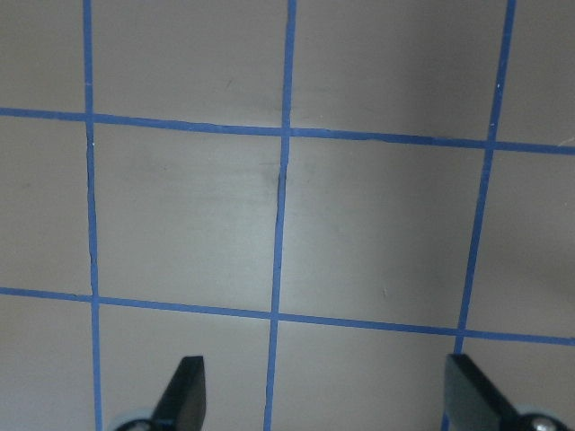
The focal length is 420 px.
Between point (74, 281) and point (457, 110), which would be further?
point (74, 281)

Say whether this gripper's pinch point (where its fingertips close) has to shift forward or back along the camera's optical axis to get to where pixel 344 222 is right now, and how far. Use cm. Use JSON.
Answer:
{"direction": "forward", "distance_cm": 35.5}

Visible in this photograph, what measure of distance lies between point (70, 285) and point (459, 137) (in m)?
0.530

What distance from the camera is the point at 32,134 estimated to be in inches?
20.31

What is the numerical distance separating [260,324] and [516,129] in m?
0.394

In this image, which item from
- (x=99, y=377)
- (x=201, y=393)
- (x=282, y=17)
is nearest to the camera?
(x=201, y=393)

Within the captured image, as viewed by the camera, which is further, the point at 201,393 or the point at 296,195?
the point at 296,195

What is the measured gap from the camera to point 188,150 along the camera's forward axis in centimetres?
50.9

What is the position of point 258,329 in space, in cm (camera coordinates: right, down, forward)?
(-4.4, 15.1, 55.0)

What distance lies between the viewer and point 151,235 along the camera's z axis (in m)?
0.533

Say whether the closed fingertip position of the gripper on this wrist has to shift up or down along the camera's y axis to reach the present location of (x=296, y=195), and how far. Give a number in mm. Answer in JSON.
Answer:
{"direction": "up", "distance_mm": 83}

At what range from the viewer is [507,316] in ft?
1.728

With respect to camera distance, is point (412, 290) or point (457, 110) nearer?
point (457, 110)

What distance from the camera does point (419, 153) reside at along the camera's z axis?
493 mm

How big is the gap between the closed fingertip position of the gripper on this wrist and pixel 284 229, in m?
0.364

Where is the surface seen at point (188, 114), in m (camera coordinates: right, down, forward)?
(-0.124, -0.121, 0.500)

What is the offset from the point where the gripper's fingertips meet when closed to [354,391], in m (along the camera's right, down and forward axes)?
(0.073, 0.179, 0.399)

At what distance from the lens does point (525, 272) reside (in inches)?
20.24

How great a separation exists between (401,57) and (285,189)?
20.3 cm

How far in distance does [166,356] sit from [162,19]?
0.428 m

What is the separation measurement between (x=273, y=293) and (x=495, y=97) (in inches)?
13.98

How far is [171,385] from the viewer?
125mm

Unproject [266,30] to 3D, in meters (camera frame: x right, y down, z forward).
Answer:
(-0.029, -0.212, 0.476)

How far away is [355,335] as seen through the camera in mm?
544

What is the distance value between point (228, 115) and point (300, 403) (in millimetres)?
394

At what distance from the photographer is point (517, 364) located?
21.19 inches

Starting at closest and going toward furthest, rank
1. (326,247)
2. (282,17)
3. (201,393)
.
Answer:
(201,393)
(282,17)
(326,247)
